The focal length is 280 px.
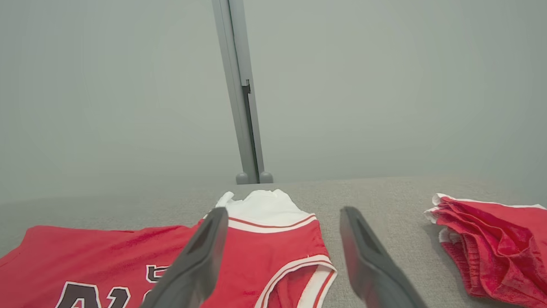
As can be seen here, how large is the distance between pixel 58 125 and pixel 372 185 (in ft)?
2.977

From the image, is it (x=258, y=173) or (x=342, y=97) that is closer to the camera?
(x=342, y=97)

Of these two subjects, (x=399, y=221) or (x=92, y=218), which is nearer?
(x=399, y=221)

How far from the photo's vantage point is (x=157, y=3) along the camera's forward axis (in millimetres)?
704

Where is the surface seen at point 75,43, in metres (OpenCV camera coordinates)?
(-0.512, -0.285, 0.752)

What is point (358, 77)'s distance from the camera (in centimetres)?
72.4

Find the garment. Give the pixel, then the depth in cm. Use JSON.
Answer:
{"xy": [104, 263], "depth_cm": 31.8}

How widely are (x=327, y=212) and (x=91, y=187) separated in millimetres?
872

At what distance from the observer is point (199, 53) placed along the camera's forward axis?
2.431ft

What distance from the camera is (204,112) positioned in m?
0.799

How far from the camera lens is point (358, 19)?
26.65 inches

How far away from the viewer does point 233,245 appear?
32.8cm

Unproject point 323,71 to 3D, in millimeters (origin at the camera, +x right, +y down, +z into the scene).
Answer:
(124, -205, 727)

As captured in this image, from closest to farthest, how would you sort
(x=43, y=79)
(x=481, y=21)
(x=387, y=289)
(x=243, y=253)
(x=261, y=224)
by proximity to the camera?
(x=387, y=289), (x=243, y=253), (x=261, y=224), (x=481, y=21), (x=43, y=79)

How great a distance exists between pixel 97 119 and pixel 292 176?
592 mm

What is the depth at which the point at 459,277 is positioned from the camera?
0.265m

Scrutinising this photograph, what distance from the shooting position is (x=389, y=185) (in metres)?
0.467

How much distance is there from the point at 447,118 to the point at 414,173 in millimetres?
174
